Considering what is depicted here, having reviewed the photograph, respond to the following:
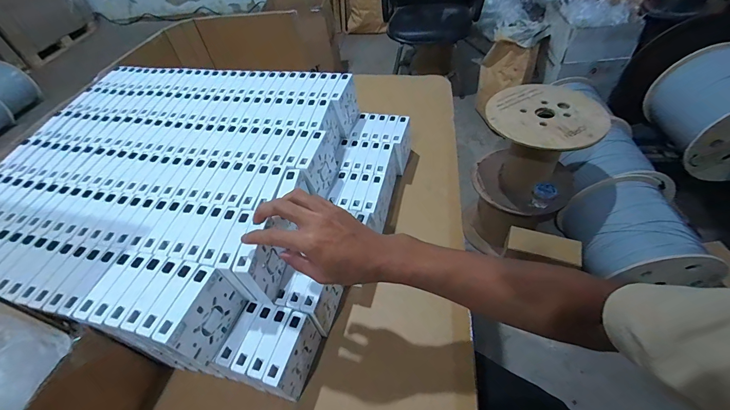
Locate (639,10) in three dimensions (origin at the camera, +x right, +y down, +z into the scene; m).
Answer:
(1.235, -0.874, 1.476)

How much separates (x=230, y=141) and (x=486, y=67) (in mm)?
1607

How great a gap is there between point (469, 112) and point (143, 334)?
6.156 feet

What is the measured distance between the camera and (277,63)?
1.044 meters

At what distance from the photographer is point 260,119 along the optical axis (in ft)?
1.845

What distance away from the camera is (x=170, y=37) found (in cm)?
87.1

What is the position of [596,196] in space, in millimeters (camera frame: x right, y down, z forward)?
(794, -31, 1129)

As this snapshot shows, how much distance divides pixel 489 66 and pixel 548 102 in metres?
0.807

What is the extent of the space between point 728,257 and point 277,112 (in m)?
1.475

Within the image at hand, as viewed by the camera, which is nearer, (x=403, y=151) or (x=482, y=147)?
(x=403, y=151)

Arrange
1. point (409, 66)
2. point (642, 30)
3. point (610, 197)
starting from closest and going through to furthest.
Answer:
point (610, 197) → point (642, 30) → point (409, 66)

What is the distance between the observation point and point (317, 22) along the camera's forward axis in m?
1.866

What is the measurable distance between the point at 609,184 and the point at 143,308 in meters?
1.350

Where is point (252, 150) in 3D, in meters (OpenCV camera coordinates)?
(-0.174, -0.084, 0.509)

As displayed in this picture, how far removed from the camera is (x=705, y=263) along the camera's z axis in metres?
0.940

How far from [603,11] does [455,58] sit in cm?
68.2

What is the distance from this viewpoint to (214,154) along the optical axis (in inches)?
20.21

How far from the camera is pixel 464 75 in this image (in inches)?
73.71

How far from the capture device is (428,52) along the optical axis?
1.952 metres

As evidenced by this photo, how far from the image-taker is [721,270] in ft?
3.078

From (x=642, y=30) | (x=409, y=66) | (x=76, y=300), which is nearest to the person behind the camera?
(x=76, y=300)

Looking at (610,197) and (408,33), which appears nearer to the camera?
(610,197)

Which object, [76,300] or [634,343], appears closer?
[634,343]
